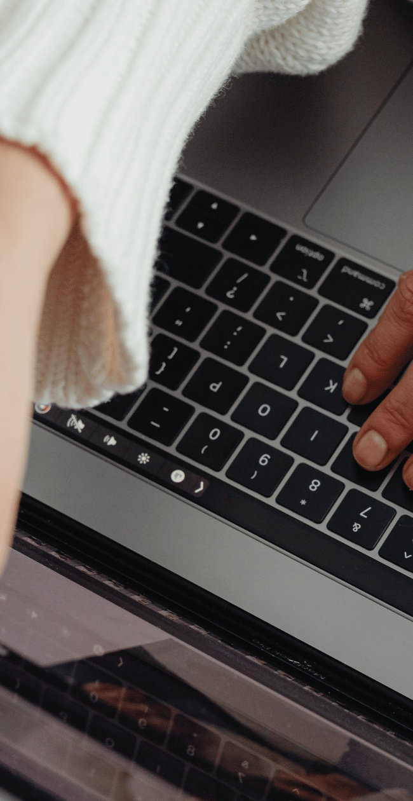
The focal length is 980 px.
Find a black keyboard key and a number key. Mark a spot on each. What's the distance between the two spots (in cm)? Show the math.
Black keyboard key: pixel (357, 287), depth ≈ 33.7 cm
Number key: pixel (310, 492), depth ≈ 31.0 cm
Difference in the image plane ≈ 7.1 cm
Depth difference = 33.7 − 31.0 = 2.7 cm
Straight-line distance = √(difference in the image plane² + depth difference²) = √(7.1² + 2.7²) = 7.6 cm
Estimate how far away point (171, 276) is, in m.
0.336
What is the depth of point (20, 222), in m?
0.201
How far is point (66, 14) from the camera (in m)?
0.223
